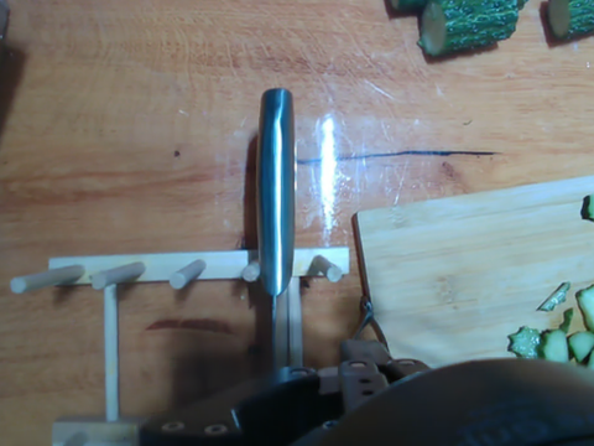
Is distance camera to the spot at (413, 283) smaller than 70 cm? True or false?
true
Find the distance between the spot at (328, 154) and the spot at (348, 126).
I'd say 2.5 cm.
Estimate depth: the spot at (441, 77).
Somewhere near 42.0 cm.
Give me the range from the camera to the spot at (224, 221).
It's 41.0 cm away.
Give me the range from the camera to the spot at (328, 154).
I'd estimate 41.5 cm.
